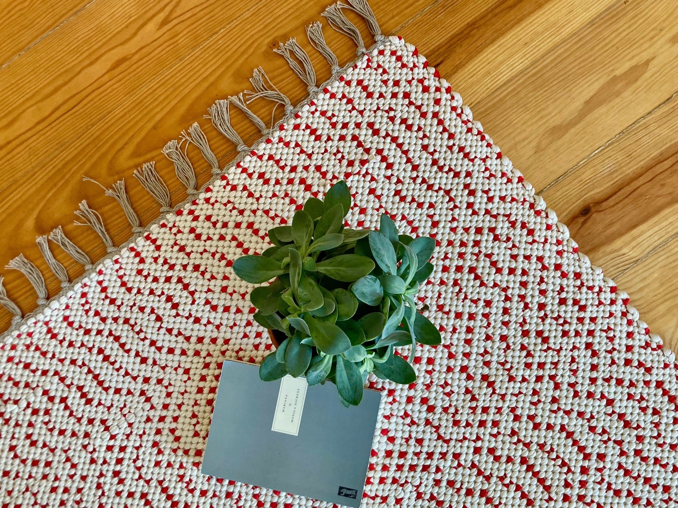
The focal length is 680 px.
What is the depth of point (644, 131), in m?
0.918
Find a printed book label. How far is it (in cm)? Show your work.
Position in the image: (289, 405)
Opposite edges: (284, 433), (295, 377)
Size in the image = √((295 - 284)² + (433 - 377)²) = 57 px
Actual size ≈ 7.1 cm
Distance from the camera = focal length × actual size / size in the image = 680 × 7.1 / 57 = 84.7 cm
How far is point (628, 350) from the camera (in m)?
0.887
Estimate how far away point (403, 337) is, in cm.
67.4
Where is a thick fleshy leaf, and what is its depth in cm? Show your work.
Position in the image: (346, 267)
Opposite edges: (315, 268), (374, 266)
Size in the image = √((374 - 315)² + (268 - 266)²) = 59 px
Actual size ≈ 5.6 cm
Distance from the camera = focal length × actual size / size in the image = 680 × 5.6 / 59 = 64.5 cm
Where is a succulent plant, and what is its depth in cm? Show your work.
Position in the image: (341, 297)
Opposite edges: (300, 209), (382, 378)
Size in the image = √((382 - 300)² + (378 - 209)²) = 188 px
Actual size ≈ 18.7 cm
Distance from the camera = focal length × actual size / size in the image = 680 × 18.7 / 188 = 67.6 cm
